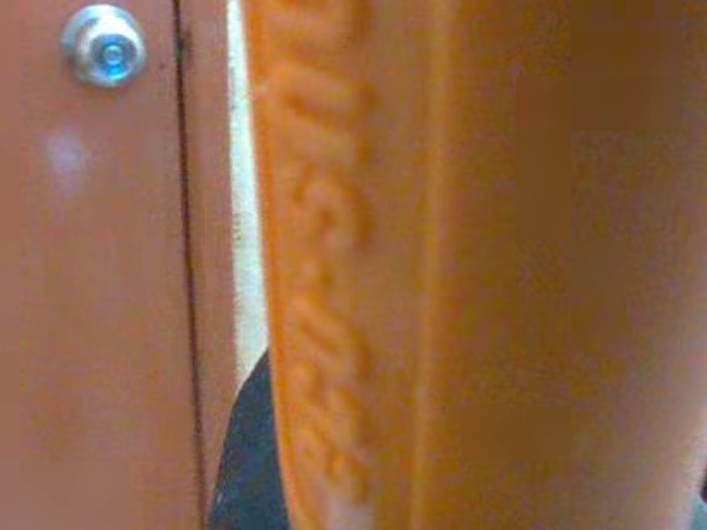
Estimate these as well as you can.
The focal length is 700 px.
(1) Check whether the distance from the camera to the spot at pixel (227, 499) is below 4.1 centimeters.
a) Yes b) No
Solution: b
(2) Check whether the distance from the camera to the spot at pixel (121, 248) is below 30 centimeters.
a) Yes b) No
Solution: b
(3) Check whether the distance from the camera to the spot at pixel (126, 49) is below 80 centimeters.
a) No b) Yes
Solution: b
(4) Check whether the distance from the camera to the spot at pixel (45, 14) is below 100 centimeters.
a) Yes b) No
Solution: a
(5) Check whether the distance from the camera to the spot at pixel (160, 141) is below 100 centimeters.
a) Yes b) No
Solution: a
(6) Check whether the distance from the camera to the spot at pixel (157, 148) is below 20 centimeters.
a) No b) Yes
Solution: a
